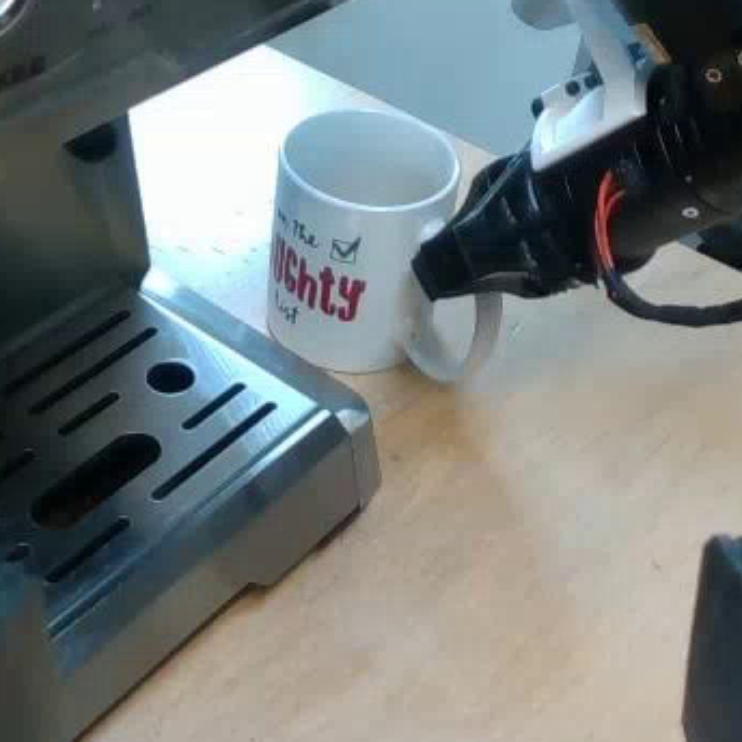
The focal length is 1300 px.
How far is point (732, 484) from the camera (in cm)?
57.3
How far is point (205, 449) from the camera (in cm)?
48.0
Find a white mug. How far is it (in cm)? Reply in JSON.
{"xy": [367, 177], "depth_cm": 61.4}
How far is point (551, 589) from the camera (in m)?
0.518
